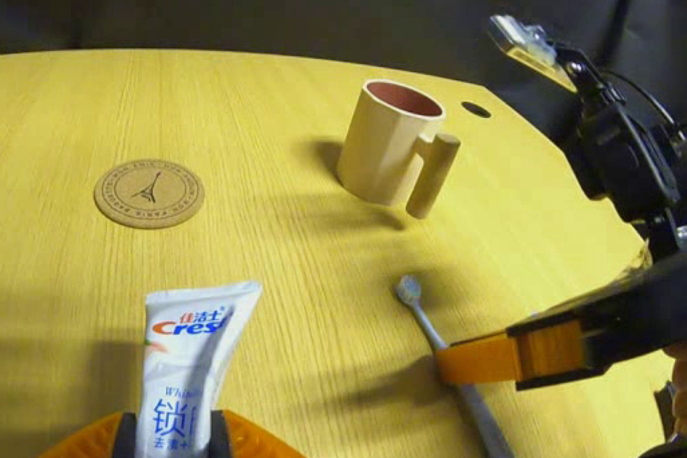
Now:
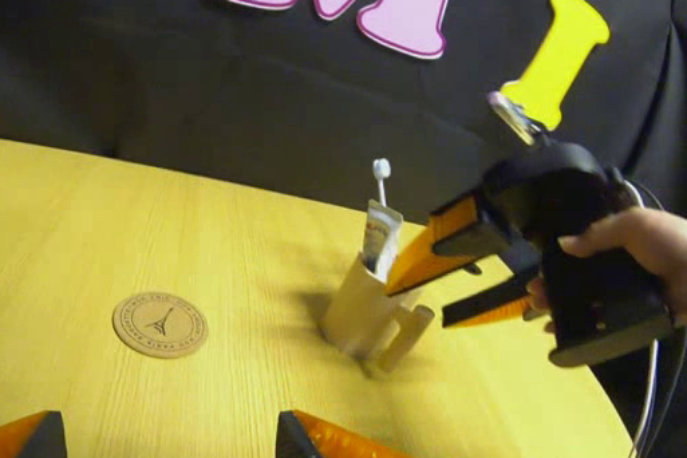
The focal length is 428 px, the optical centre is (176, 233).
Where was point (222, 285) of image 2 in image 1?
[214, 148]
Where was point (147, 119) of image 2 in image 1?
[101, 4]
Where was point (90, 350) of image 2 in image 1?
[74, 234]
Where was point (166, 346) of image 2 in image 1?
[159, 213]
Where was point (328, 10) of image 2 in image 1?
out of view
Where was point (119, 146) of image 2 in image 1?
[79, 34]
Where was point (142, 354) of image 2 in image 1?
[133, 227]
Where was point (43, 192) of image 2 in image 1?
[6, 95]
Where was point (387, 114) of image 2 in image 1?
out of view
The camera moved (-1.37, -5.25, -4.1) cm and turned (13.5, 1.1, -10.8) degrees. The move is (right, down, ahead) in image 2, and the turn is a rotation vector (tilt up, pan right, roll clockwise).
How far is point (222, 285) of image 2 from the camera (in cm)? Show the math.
Match in image 1: (214, 148)
Lens distortion: too large to triangulate
Depth ≈ 45.5 cm
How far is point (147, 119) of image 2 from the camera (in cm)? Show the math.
Match in image 1: (101, 4)
Lens distortion: too large to triangulate
Depth ≈ 63.0 cm
